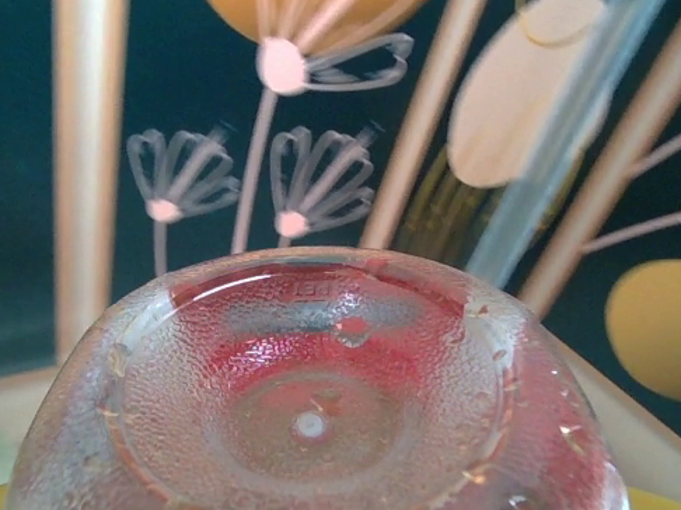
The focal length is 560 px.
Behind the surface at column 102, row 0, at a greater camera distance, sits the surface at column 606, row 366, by 41.1cm.
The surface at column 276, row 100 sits 48.8cm from the camera.
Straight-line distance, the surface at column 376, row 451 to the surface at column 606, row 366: 80.0cm.
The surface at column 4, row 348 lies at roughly 46.3cm from the camera.
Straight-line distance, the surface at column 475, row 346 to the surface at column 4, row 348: 50.2cm.
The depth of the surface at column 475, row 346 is 7.8cm.
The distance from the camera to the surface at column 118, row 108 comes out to 40.7cm.
